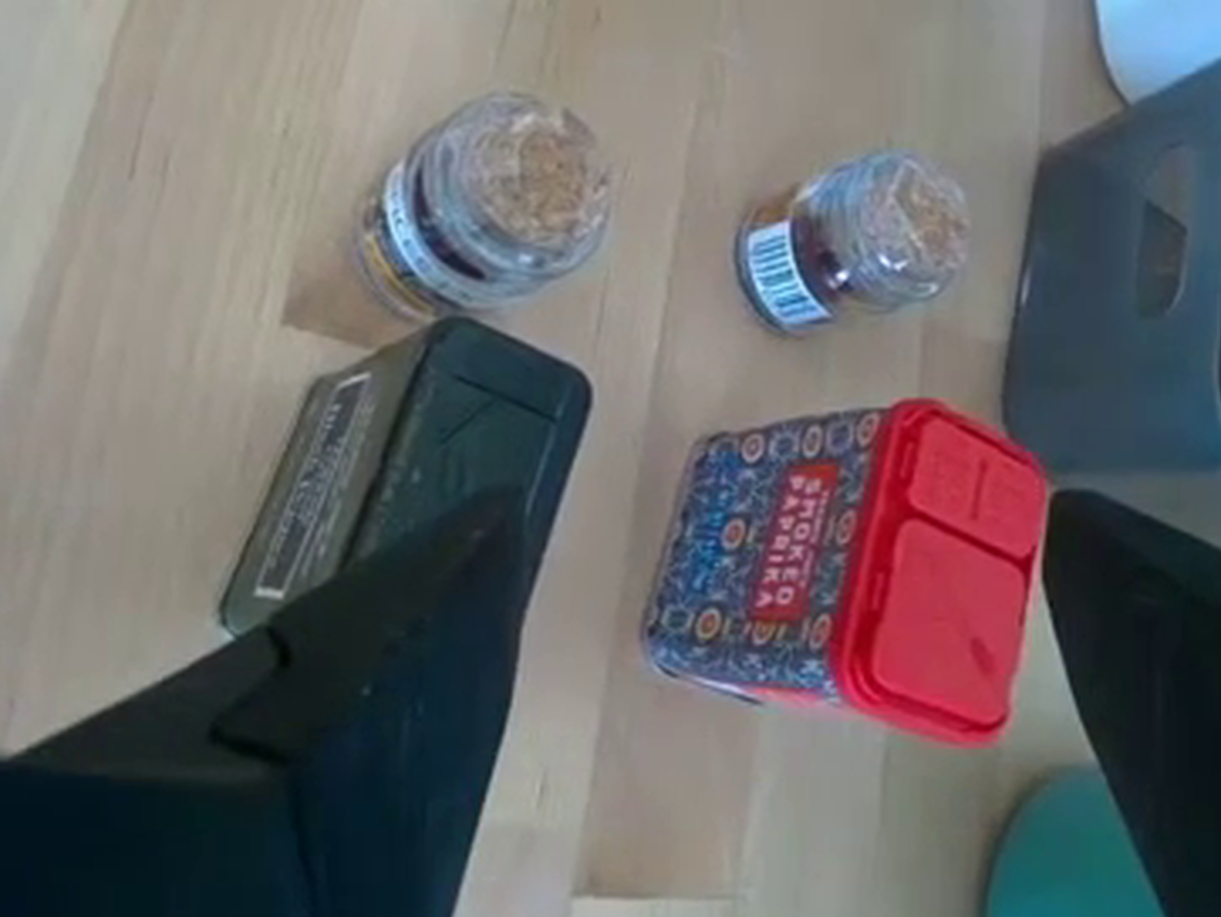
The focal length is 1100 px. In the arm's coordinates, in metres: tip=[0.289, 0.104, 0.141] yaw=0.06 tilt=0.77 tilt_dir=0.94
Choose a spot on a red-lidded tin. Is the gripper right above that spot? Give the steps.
Red-lidded tin: pixel (841, 598)
Going straight down, the gripper lands at: (370, 563)
Gap right in the image ≈ 0.076 m
Gap up in the image ≈ -0.008 m
Image right, in the arm's axes = (cos(yaw), sin(yaw)) = (cos(0.06), sin(0.06)) = (0.998, 0.060)
Image up, in the arm's axes = (-sin(yaw), cos(yaw)) = (-0.060, 0.998)
Move = gap right × image right + gap up × image up = 0.076 × (0.998, 0.060) + (-0.008) × (-0.060, 0.998) = (0.076, -0.003) m
New position = tip + move = (0.289, 0.104) + (0.076, -0.003) = (0.365, 0.101) m
Distance to move = √(0.076² + (-0.003)²) = 0.076 m
Lined up (within 0.02 m)? 0.076 ≥ 0.02, so no
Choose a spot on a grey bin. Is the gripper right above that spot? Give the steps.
Grey bin: pixel (1185, 203)
Going straight down, the gripper lands at: (370, 563)
Gap right in the image ≈ 0.212 m
Gap up in the image ≈ 0.103 m
Image right, in the arm's axes = (cos(yaw), sin(yaw)) = (cos(0.06), sin(0.06)) = (0.998, 0.060)
Image up, in the arm's axes = (-sin(yaw), cos(yaw)) = (-0.060, 0.998)
Move = gap right × image right + gap up × image up = 0.212 × (0.998, 0.060) + 0.103 × (-0.060, 0.998) = (0.205, 0.116) m
New position = tip + move = (0.289, 0.104) + (0.205, 0.116) = (0.494, 0.220) m
Distance to move = √(0.205² + 0.116²) = 0.236 m
Lined up (within 0.02 m)? 0.236 ≥ 0.02, so no
